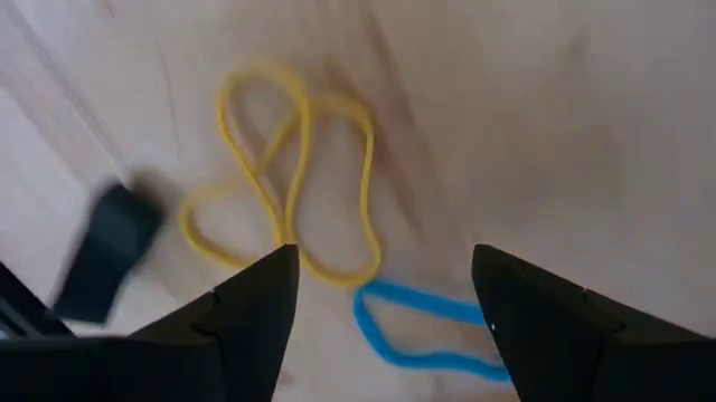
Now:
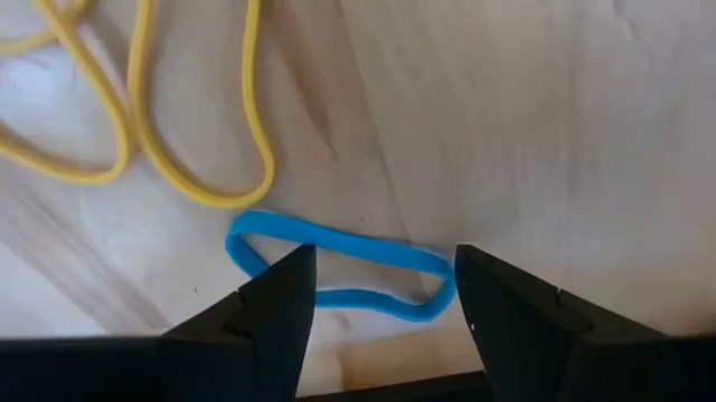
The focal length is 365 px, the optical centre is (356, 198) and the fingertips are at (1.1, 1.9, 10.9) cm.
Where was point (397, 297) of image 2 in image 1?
[482, 360]
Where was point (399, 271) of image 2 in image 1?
[480, 331]
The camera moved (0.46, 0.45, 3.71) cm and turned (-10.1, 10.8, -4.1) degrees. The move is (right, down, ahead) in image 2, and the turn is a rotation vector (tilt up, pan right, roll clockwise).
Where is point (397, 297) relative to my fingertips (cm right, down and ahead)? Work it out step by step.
Match in image 1: (482, 360)
Lens distortion: small, but the shift is too small to rely on once the turn is undone
Estimated depth: about 12.4 cm
Right of the camera = (x - centre x) * depth / focal length = (397 - 356) * 12.4 / 365 = 1.4 cm
Down from the camera = (y - centre y) * depth / focal length = (297 - 198) * 12.4 / 365 = 3.4 cm
Offset = (right, down, depth) - fingertips = (1.4, 3.4, 12.4) - (1.1, 1.9, 10.9) = (0.3, 1.5, 1.5) cm
Would the fingertips close on that exact spot? no
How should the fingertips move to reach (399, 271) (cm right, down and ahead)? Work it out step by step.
Match in image 1: (480, 331)
Lens distortion: small
Without the rotation = (480, 331) rotated by (10.1, -10.8, 4.1) degrees = (396, 263)
Shift in y = 263 - 271 = -8 px, too small to triangulate
Estimated depth: about 11.7 cm
Right of the camera = (x - centre x) * depth / focal length = (399 - 356) * 11.7 / 365 = 1.4 cm
Down from the camera = (y - centre y) * depth / focal length = (271 - 198) * 11.7 / 365 = 2.3 cm
Offset = (right, down, depth) - fingertips = (1.4, 2.3, 11.7) - (1.1, 1.9, 10.9) = (0.3, 0.4, 0.8) cm
Would the fingertips close on that exact spot? maybe
